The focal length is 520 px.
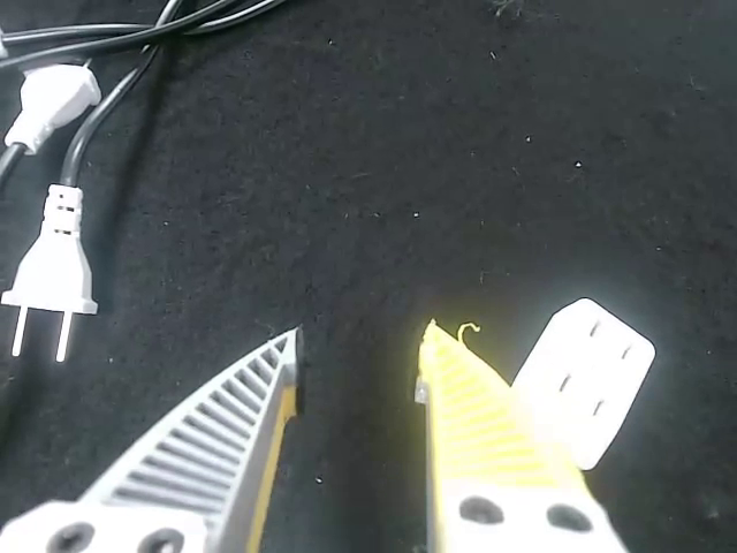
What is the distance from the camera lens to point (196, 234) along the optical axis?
0.18 meters

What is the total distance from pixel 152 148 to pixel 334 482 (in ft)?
0.43

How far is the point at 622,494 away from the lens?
16.5cm

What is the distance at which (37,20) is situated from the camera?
206 millimetres

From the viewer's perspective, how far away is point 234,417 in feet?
0.31

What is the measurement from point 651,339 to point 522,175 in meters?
0.08

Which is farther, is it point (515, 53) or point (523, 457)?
point (515, 53)

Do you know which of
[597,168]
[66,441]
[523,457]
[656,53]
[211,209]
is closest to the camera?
[523,457]

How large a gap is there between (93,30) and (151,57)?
0.89 inches

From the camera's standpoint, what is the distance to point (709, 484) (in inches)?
6.69

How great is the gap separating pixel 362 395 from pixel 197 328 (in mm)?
57

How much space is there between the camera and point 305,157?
199mm

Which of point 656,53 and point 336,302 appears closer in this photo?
point 336,302

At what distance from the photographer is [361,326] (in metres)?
0.18

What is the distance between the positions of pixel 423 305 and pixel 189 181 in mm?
94

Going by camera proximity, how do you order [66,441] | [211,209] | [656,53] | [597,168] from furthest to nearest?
[656,53] > [597,168] > [211,209] > [66,441]

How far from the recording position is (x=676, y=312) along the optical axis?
19.4 cm

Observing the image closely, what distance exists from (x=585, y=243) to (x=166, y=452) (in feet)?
0.56

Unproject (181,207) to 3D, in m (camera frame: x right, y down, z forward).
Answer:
(-0.061, -0.021, 0.184)

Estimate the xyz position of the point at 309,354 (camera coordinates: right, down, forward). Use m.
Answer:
(-0.015, 0.028, 0.170)

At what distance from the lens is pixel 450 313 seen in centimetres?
18.2

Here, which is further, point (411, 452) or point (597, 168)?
point (597, 168)

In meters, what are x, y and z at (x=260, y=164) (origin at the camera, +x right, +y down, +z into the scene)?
(-0.035, -0.039, 0.195)
